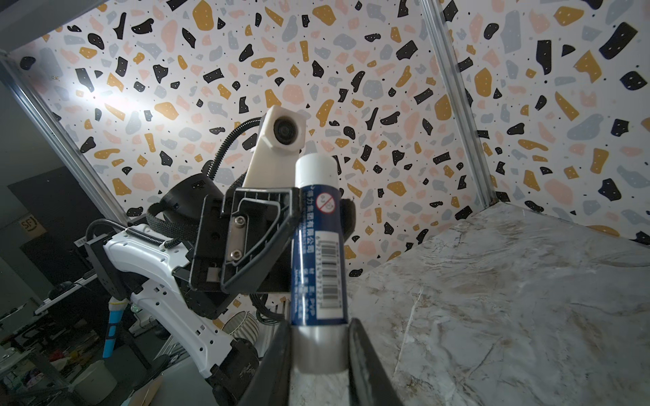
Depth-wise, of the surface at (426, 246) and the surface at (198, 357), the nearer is the surface at (198, 357).
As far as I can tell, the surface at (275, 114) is 0.18 metres from the camera.
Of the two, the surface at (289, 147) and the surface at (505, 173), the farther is the surface at (505, 173).
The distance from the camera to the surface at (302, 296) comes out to 0.09 metres.
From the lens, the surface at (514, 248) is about 0.52 metres away.
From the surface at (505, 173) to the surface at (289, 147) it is 0.71 metres.
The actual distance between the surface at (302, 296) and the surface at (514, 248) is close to 0.62 metres.
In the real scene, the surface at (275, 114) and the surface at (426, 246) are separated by 0.63 metres, point to point.
